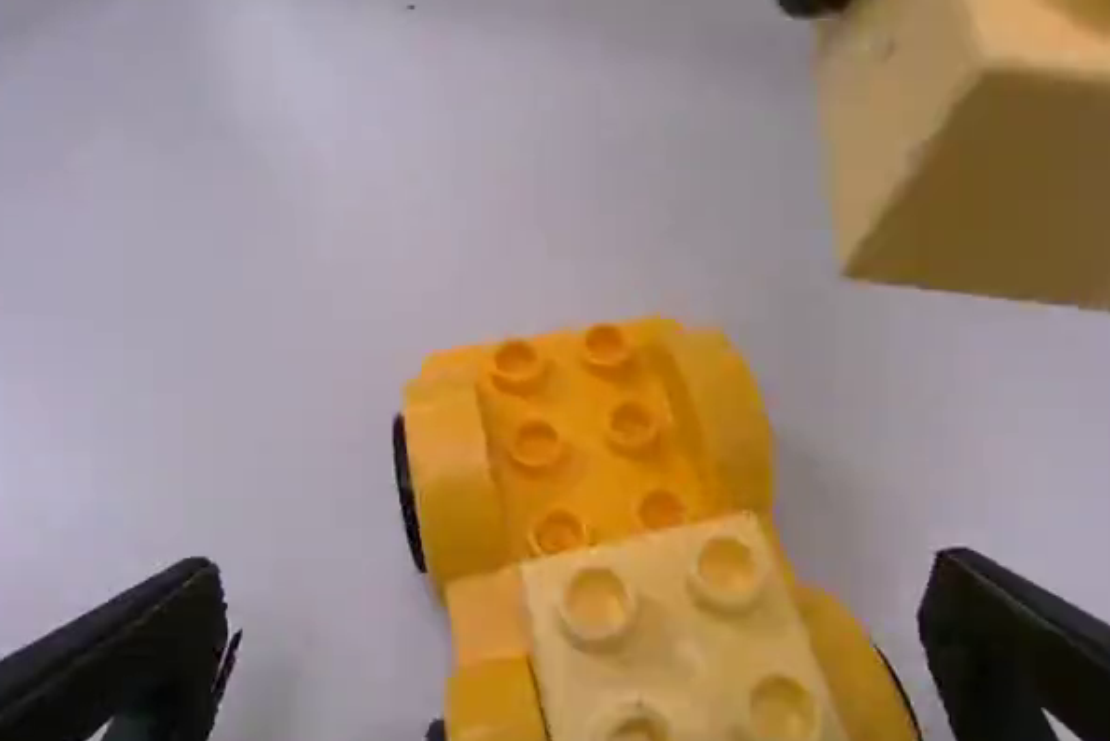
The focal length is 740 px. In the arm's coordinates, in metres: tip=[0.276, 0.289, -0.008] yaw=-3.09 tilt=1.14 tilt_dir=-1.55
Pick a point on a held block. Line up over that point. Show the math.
Held block: at (1017, 168)
Going straight down, the gripper lands at: (578, 596)
Offset right in the picture ≈ 0.021 m
Offset up in the picture ≈ 0.000 m
Picture right, in the arm's axes = (cos(yaw), sin(yaw)) = (cos(-3.09), sin(-3.09)) = (-0.999, -0.052)
Picture up, in the arm's axes = (-sin(yaw), cos(yaw)) = (0.052, -0.999)
Move = offset right · picture right + offset up · picture up = 0.021 · (-0.999, -0.052) + 0.000 · (0.052, -0.999) = (-0.021, -0.001) m
New position = tip + move = (0.276, 0.289) + (-0.021, -0.001) = (0.255, 0.288) m
Distance to move = √((-0.021)² + (-0.001)²) = 0.021 m
Lined up already (within 0.02 m)? 0.021 ≥ 0.02, so no
